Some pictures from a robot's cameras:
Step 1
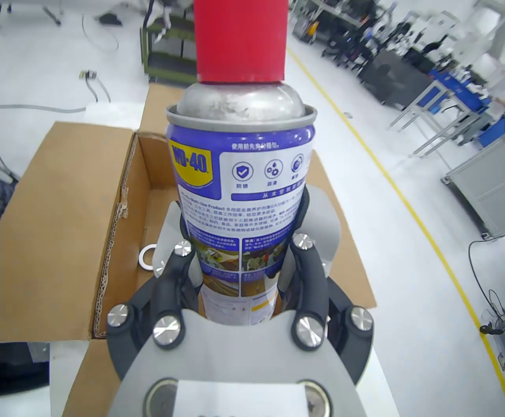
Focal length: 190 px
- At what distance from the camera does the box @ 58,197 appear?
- Maybe 233 mm.
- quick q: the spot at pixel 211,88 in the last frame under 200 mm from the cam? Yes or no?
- Yes.
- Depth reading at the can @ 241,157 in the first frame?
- Depth: 62 mm.
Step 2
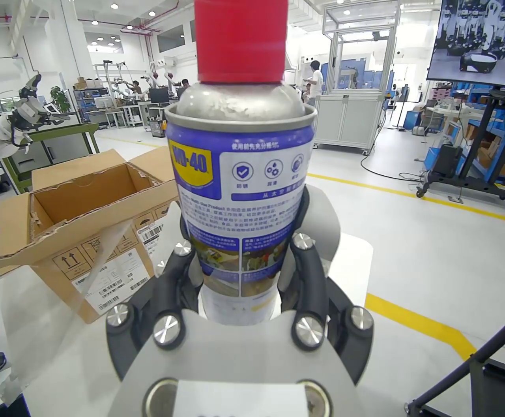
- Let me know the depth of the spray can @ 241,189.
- Estimated at 68 mm.
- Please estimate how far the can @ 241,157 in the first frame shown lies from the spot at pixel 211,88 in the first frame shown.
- Roughly 28 mm in a straight line.
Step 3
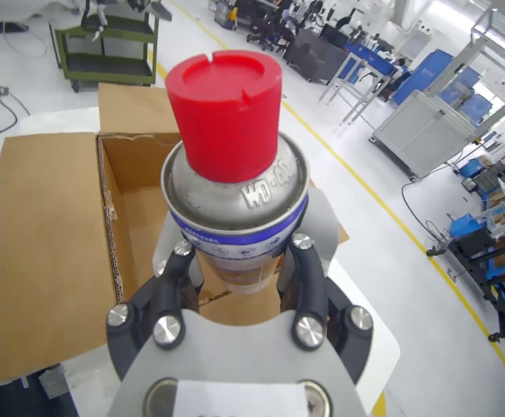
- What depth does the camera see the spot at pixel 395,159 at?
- The depth is 2748 mm.
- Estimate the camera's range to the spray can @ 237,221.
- Approximately 72 mm.
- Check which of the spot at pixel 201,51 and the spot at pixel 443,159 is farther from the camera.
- The spot at pixel 201,51 is more distant.
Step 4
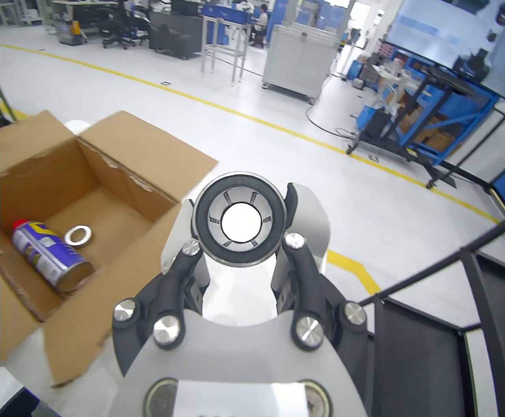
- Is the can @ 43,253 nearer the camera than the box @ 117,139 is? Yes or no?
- Yes.
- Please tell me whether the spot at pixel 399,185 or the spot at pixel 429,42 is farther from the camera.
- The spot at pixel 399,185 sits farther back.
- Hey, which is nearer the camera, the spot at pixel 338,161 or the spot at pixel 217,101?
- Pretty sure it's the spot at pixel 338,161.
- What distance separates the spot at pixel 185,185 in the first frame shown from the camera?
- The depth is 77 mm.
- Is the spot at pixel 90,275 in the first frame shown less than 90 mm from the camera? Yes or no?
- No.
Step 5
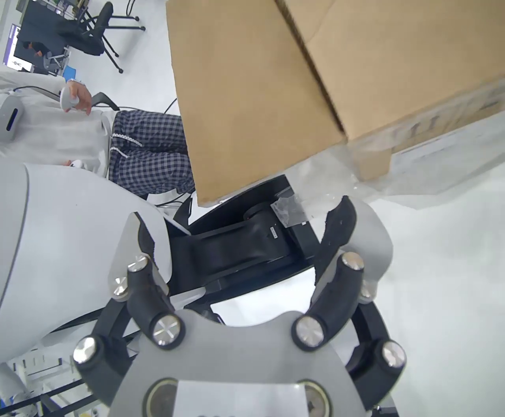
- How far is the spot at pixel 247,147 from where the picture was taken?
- Looks like 147 mm.
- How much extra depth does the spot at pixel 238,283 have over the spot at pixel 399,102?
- The spot at pixel 238,283 sits 610 mm further back.
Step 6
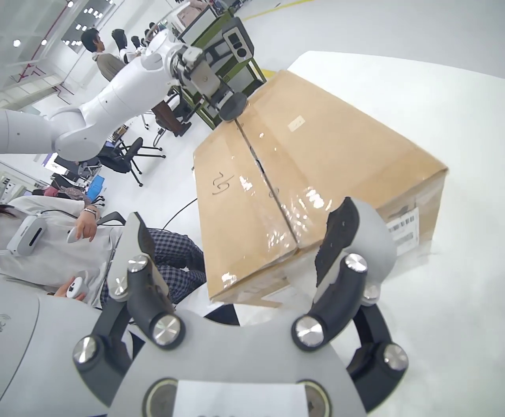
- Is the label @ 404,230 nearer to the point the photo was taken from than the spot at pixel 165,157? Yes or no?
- Yes.
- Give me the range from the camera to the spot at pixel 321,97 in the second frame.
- I'd estimate 2803 mm.
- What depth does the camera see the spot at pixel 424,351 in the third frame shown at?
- It's 1128 mm away.
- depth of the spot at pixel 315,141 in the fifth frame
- Roughly 120 mm.
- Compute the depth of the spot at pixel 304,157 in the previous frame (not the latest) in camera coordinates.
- Estimated at 123 mm.
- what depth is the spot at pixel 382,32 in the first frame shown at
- It's roughly 3284 mm from the lens.
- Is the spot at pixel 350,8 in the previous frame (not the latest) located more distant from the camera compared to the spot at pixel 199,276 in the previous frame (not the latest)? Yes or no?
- No.
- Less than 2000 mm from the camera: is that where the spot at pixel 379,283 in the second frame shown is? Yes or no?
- Yes.
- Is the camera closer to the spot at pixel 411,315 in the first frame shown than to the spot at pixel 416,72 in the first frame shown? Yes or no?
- Yes.
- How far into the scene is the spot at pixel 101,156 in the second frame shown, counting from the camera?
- I'd estimate 567 mm.
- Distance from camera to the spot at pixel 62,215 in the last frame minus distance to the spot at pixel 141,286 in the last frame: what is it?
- The spot at pixel 62,215 in the last frame sits 710 mm further back.
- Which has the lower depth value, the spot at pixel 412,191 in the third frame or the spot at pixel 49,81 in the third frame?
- The spot at pixel 49,81 in the third frame is nearer the lens.
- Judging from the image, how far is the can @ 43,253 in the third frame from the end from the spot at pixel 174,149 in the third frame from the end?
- roughly 306 mm
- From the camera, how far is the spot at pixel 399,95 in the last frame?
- It's roughly 332 mm from the lens.
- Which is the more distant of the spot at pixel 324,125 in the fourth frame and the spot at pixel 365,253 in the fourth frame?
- That's the spot at pixel 324,125 in the fourth frame.
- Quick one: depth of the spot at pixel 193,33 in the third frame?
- Close to 2969 mm.
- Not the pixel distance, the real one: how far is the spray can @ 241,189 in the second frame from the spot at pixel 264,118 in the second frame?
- It comes to 25 mm.
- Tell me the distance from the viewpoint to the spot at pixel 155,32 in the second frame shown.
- The depth is 5912 mm.
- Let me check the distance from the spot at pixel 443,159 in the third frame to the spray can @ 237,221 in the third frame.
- Approximately 3388 mm.
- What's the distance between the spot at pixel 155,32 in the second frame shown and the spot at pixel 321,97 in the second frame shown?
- Estimated: 6527 mm.
